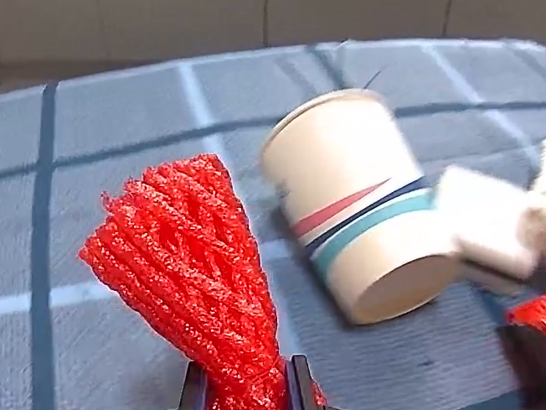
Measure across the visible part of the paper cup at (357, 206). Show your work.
Physical size ~ 6.1 cm
Opposite edges: (299, 240), (421, 171)
Size in pixels = sqrt((421 - 299)**2 + (240 - 171)**2) = 140 px
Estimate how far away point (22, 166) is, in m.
0.306
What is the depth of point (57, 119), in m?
0.341
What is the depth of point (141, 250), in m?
0.132
